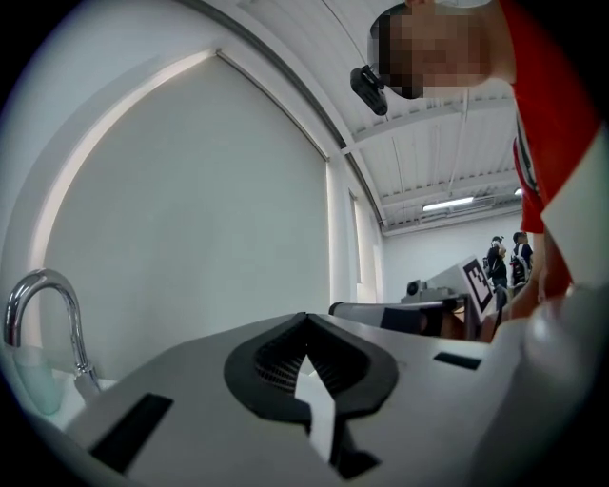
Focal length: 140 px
Prompt: Would you say the surface at (407, 250) sits under 170cm away from the camera? True or false?
Response: false

Prompt: What's nearer the camera in this picture, the surface at (233, 198) or the surface at (203, 224)?
Response: surface at (203, 224)

Prompt: Is the surface at (236, 165) or is the surface at (341, 165) the farther one from the camera?
Response: surface at (341, 165)

Prompt: In this photo, does the surface at (322, 304) lie less than 50cm from the point the shot was taken from? True or false?
Response: false

Prompt: Give an estimate of the distance between the surface at (233, 198) and the surface at (249, 235). In centimetres, please. Number only.
Response: 18.2

